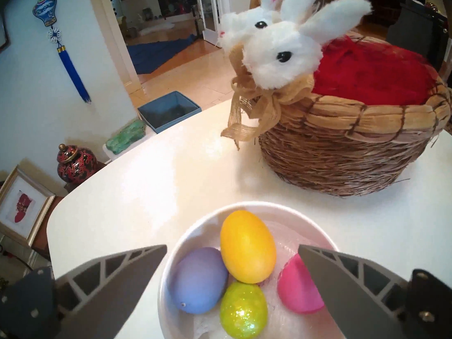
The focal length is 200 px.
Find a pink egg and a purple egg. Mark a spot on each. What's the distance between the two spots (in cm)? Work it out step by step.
Pink egg: at (296, 290), depth ≈ 13.2 cm
Purple egg: at (198, 281), depth ≈ 13.3 cm
Offset across the image ≈ 6.8 cm
Depth offset = 13.3 − 13.2 = 0.1 cm
Straight-line distance = √(offset across the image² + depth offset²) = √(6.8² + 0.1²) = 6.8 cm
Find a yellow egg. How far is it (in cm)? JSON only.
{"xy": [248, 246], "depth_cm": 13.7}
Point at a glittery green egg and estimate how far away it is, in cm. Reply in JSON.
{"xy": [244, 313], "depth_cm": 12.6}
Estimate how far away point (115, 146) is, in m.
1.085
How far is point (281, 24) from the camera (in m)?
0.122
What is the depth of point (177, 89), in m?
2.216
